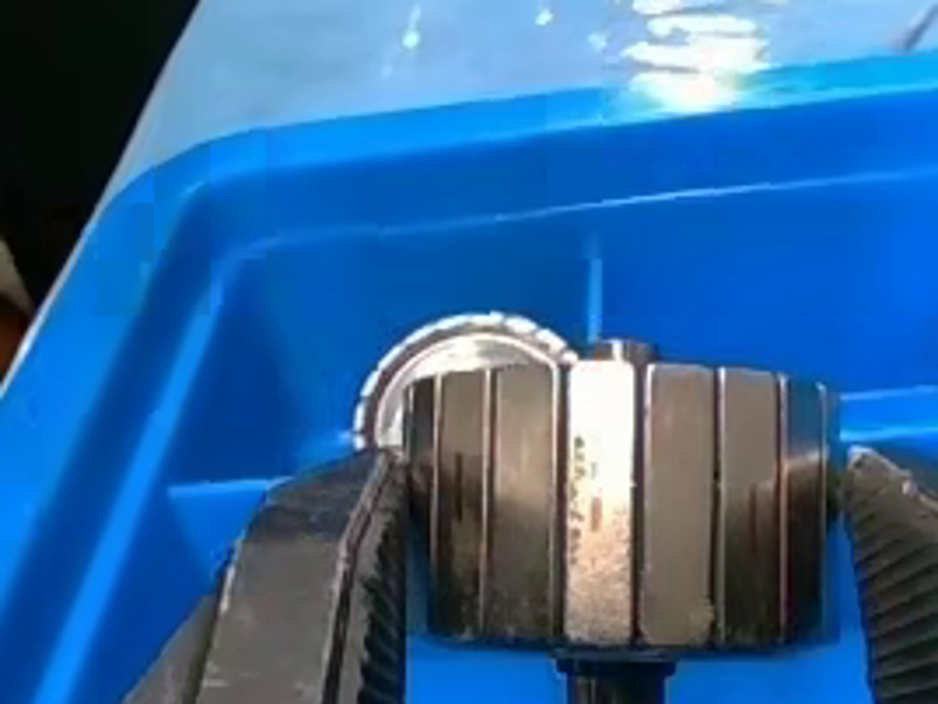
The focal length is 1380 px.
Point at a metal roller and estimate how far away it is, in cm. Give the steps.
Position in the image: (624, 509)
Edges: (425, 528), (824, 528)
Size in the image = 824 - 425 = 399 px
Physical size ≈ 3.0 cm
Depth = focal length × physical size / size in the image = 1380 × 3.0 / 399 = 10.4 cm
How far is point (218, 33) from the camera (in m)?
0.392
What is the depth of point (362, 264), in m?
0.194
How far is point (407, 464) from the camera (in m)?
0.106
